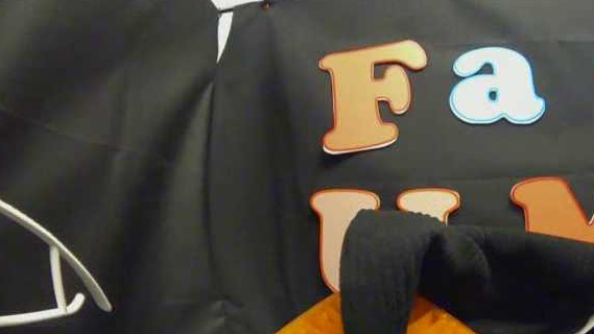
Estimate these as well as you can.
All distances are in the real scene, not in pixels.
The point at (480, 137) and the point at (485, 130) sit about 2.2cm from each other.
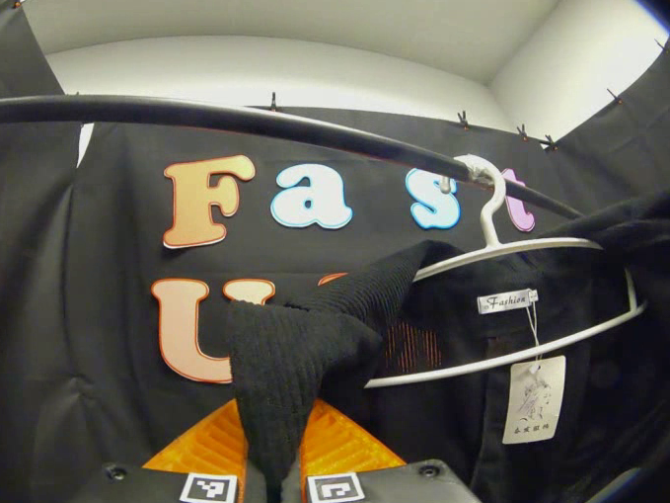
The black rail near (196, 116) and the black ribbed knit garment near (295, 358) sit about 15.2cm from each other.
